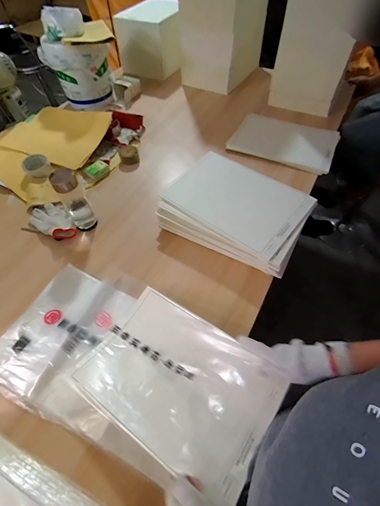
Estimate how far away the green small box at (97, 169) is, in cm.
96.3
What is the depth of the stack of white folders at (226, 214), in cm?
78.7
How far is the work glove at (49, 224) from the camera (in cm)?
81.6
